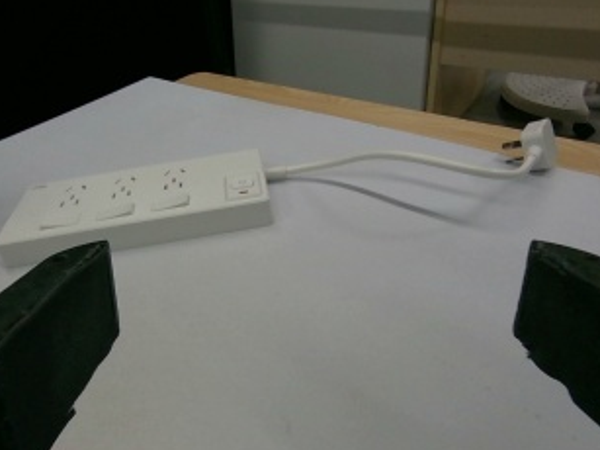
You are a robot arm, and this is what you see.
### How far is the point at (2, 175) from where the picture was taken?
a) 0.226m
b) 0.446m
b) 0.446m

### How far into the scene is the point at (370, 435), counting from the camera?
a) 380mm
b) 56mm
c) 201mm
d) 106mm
c) 201mm

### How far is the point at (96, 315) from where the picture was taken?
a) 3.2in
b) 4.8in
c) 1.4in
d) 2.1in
a) 3.2in

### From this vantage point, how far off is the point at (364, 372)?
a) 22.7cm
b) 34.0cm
a) 22.7cm

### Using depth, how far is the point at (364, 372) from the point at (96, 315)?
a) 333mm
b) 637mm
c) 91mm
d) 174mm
d) 174mm

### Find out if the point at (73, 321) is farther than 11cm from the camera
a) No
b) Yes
a) No

